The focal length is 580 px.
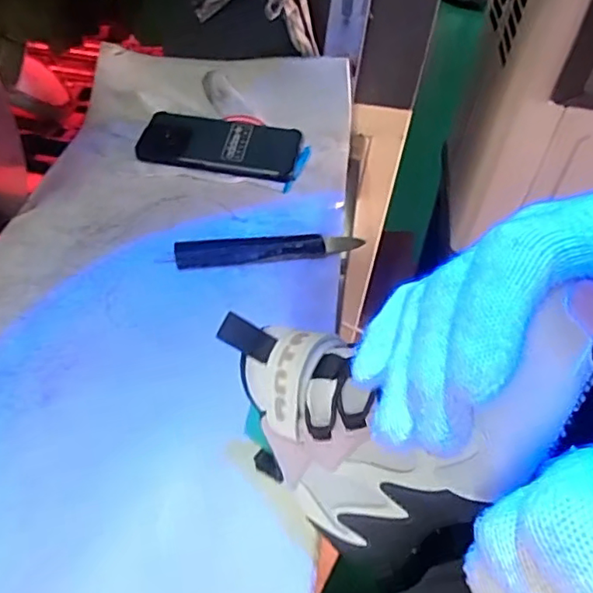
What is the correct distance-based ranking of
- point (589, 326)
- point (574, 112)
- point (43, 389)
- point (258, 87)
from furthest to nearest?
point (574, 112)
point (258, 87)
point (43, 389)
point (589, 326)

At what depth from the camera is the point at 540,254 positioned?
0.607ft

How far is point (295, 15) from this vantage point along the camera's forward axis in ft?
1.79

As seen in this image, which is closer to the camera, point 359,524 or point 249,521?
point 359,524

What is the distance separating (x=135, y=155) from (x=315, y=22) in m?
0.23

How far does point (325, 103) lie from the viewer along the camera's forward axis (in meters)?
0.61

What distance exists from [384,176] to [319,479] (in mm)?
523

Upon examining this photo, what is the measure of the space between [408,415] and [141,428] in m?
0.23

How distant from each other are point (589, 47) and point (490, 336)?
2.066 feet

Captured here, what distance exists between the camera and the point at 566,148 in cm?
75.6

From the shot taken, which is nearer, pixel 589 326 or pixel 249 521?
pixel 589 326

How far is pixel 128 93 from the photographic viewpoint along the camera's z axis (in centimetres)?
62.7

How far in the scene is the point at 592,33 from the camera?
0.65 meters

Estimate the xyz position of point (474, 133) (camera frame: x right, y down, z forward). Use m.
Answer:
(0.269, -0.252, 0.878)

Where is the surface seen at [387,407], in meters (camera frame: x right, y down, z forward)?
(0.033, 0.040, 0.218)

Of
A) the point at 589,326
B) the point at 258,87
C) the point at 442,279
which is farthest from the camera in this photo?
the point at 258,87

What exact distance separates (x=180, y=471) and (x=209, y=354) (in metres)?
0.10

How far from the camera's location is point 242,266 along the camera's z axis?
0.49 metres

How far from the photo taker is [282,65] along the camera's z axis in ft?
2.03

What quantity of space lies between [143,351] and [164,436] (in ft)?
0.24

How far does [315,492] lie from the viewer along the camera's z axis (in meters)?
0.30

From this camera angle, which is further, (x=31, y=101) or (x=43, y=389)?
(x=31, y=101)

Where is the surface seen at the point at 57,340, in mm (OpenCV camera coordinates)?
(-177, 32, 420)
